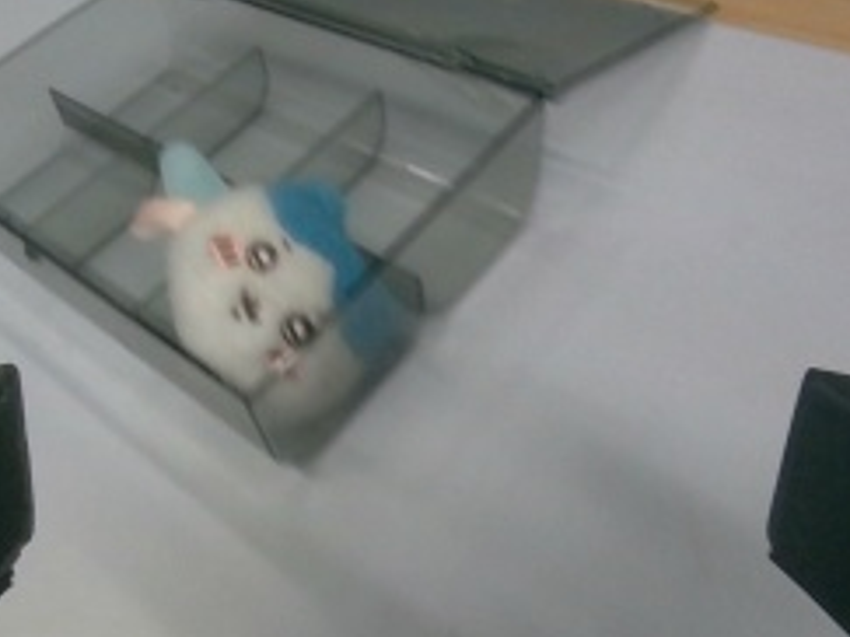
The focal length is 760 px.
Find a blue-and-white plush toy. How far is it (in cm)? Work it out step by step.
Location: (267, 267)
Endpoints: (176, 314), (343, 228)
Size in the image = √((343 − 176)² + (314 − 228)²) = 188 px
Real size ≈ 5.0 cm
Depth = focal length × real size / size in the image = 760 × 5.0 / 188 = 20.2 cm
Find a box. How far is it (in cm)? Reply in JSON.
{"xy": [351, 64], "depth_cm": 25.8}
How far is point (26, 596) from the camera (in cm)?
19.8
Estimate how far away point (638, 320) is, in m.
0.216
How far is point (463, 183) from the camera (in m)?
0.195
